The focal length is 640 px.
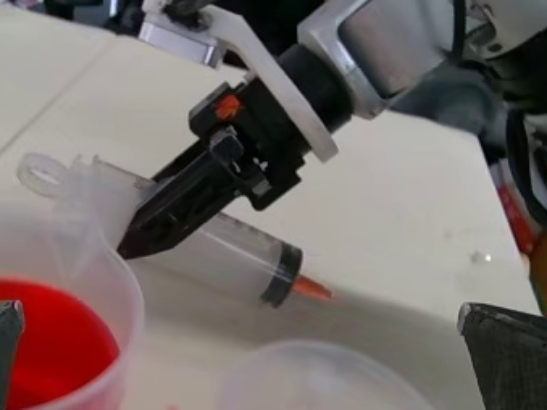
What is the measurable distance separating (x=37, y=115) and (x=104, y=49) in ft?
0.563

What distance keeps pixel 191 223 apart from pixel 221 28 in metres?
0.089

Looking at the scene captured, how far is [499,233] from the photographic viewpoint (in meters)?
0.521

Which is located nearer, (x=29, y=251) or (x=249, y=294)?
(x=29, y=251)

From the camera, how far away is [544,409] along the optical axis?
0.082 meters

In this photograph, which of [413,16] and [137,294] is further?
[413,16]

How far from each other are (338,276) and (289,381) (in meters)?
0.183

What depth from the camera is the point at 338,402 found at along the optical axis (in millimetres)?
220

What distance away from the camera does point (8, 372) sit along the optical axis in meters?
0.088

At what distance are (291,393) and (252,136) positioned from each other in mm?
122

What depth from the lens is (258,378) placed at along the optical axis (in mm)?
213

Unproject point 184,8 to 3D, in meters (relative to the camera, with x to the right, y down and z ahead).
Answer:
(-0.038, -0.083, 0.277)

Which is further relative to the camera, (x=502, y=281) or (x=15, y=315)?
(x=502, y=281)

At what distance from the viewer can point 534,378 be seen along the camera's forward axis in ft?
0.276

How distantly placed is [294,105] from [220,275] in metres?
0.101

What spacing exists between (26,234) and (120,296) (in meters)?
0.041

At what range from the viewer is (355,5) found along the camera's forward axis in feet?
0.961

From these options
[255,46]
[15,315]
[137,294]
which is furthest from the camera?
[255,46]

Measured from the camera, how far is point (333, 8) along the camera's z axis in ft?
0.971

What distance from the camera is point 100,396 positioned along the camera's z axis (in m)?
0.155

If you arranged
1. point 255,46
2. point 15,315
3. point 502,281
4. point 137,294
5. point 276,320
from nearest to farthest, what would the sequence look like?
point 15,315, point 137,294, point 255,46, point 276,320, point 502,281

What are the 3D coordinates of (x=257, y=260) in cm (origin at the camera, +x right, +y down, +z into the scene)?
(-0.9, 2.9, 33.2)

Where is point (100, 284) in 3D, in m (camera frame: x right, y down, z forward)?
(-0.056, 0.026, 0.201)
